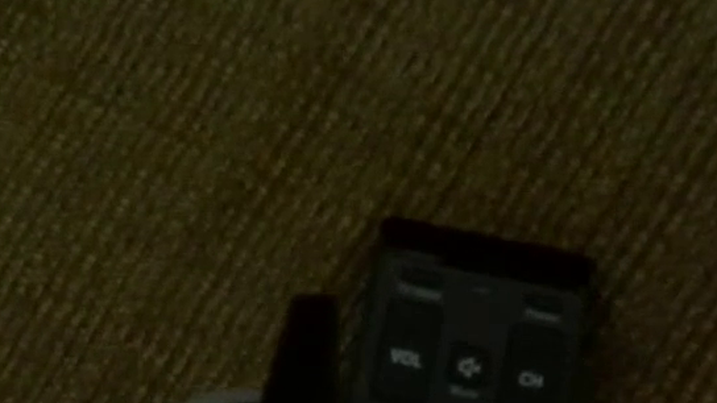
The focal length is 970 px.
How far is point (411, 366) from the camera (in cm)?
18.8
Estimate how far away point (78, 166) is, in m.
0.21
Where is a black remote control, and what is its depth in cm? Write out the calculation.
Location: (465, 391)
Edges: (357, 360), (577, 402)
Apparent size = sqrt((577 - 357)^2 + (402 - 360)^2) = 224 px
Actual size ≈ 4.4 cm
Distance = focal length * actual size / apparent size = 970 * 4.4 / 224 = 19.1 cm
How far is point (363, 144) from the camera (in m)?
0.21
